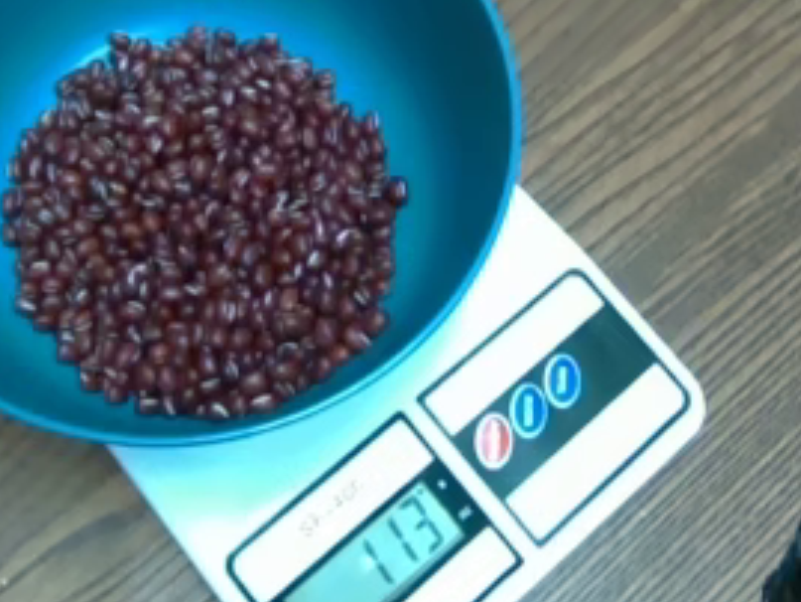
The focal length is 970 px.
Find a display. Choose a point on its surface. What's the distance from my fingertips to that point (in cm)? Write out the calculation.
Where the fingertips would meet: at (312, 580), depth ~ 9.5 cm
Display: at (388, 552), depth ~ 27.6 cm
Forward = object depth - fingertip depth = 27.6 - 9.5 = 18.1 cm
Right of the fingertips ~ 2.0 cm
Down from the fingertips ~ 5.6 cm
Straight-line distance = sqrt(forward**2 + right**2 + down**2) = sqrt(18.1**2 + 2.0**2 + 5.6**2) = 19.1 cm
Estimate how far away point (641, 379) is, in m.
0.297
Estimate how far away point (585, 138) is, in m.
0.347
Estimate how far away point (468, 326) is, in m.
0.298
